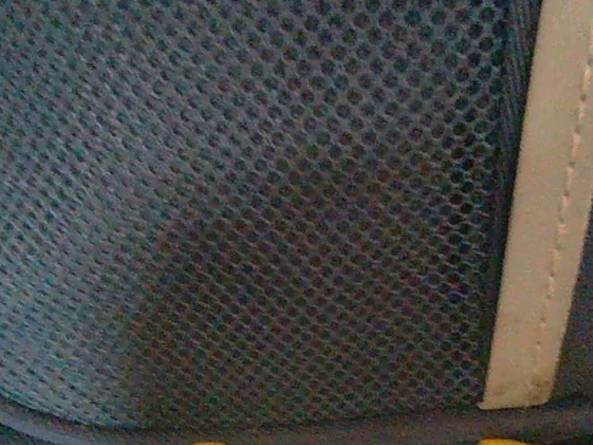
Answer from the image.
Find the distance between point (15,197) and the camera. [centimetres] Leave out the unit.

8.7

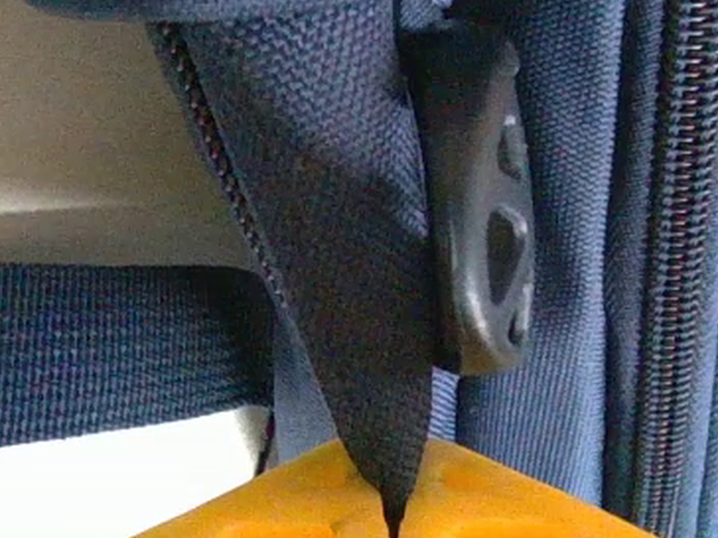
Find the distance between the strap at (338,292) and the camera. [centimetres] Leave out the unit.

7.3

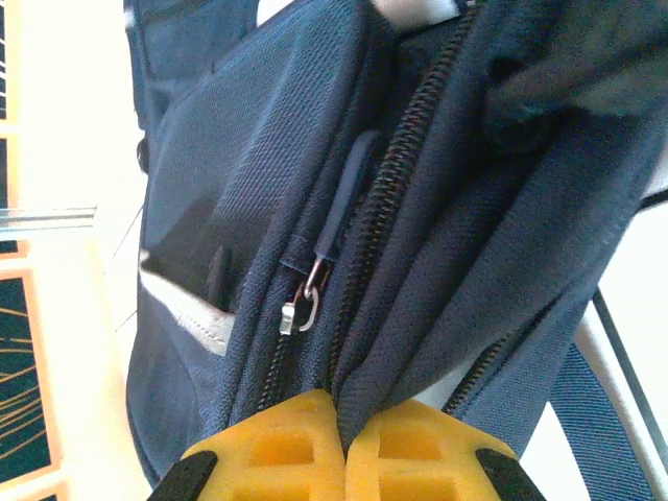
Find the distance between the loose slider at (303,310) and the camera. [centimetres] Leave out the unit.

9.5

